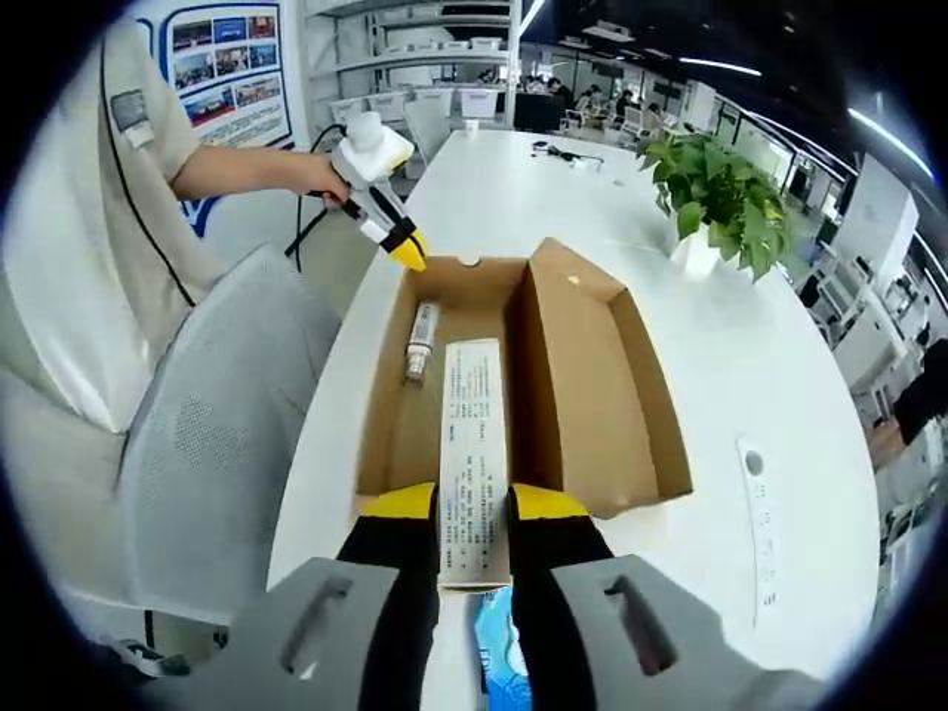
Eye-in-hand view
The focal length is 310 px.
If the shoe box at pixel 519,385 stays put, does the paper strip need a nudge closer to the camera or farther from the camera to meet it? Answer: farther
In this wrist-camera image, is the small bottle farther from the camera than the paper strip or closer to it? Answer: farther
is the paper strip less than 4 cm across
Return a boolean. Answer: true
